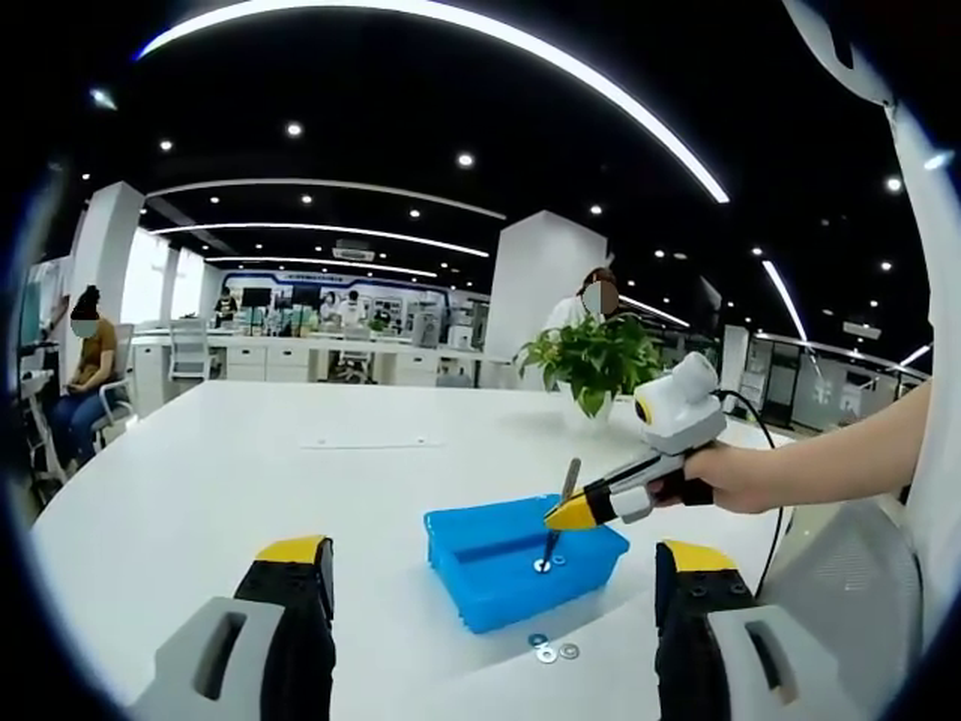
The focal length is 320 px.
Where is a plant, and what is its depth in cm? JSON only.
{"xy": [608, 356], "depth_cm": 73.4}
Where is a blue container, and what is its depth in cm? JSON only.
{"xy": [485, 549], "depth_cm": 30.5}
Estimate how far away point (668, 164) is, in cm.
184.1
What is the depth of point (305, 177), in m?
2.466
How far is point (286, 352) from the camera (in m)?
2.081
